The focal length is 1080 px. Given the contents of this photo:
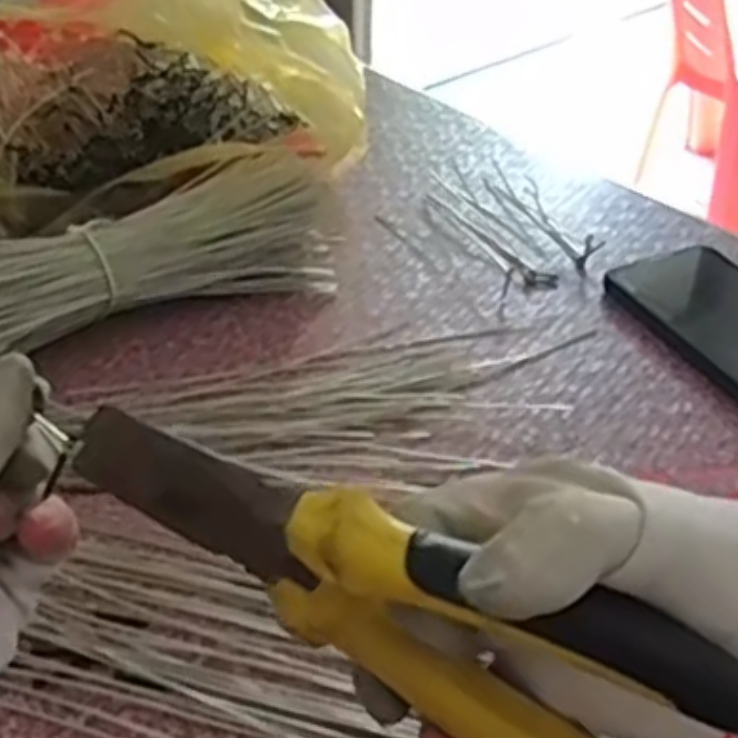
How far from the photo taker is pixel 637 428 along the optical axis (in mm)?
507

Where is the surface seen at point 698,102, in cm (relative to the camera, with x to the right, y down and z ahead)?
(61.7, -49.9, 197.5)

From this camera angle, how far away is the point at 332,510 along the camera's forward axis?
0.922 ft

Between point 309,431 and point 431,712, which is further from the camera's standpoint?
point 309,431

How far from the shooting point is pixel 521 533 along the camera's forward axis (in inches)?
10.46

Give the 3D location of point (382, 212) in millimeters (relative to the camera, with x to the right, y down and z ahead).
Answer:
(8, -98, 669)

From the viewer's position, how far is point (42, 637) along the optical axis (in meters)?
0.40

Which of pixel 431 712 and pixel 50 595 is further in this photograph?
pixel 50 595

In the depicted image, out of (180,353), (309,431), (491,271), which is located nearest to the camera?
(309,431)

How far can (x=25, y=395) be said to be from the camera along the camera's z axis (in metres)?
0.30

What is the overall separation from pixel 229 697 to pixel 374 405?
16.5 cm

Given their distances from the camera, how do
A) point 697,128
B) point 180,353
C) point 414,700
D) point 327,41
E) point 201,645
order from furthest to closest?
point 697,128 → point 327,41 → point 180,353 → point 201,645 → point 414,700

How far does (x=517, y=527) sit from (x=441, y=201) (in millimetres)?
439

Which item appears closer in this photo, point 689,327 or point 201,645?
point 201,645

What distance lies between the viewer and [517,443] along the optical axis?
49.8 centimetres

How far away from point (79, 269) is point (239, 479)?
26.1 centimetres

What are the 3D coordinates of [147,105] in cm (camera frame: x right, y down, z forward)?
(-13.2, -15.7, 64.0)

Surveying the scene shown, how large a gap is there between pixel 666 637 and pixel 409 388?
0.26 meters

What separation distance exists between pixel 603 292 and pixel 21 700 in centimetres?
36.8

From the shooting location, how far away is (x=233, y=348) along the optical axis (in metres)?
0.55

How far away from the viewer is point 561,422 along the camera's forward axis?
20.08 inches

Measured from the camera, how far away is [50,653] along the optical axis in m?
0.40

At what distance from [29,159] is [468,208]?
26.3 cm
